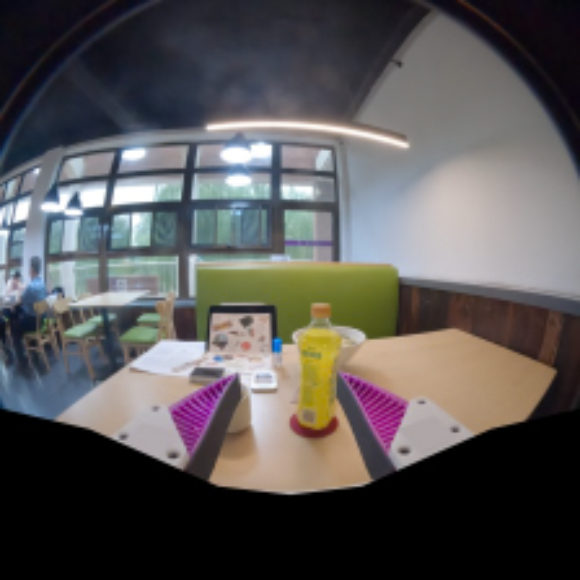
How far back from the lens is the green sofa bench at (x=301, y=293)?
4.6 feet

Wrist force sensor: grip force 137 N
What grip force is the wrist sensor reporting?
The grip force reading is 137 N.

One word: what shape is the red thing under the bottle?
Round

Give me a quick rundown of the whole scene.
A two-jaw gripper with purple ribbed pads faces a light wooden table holding a yellow drink bottle, a white bowl, papers and a sticker-covered panel. A green padded bench sits behind the table, next to a white wall with dark wood panelling. On the left there are more tables and chairs, some seated people and large windows.

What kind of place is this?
Cafe or canteen seating area

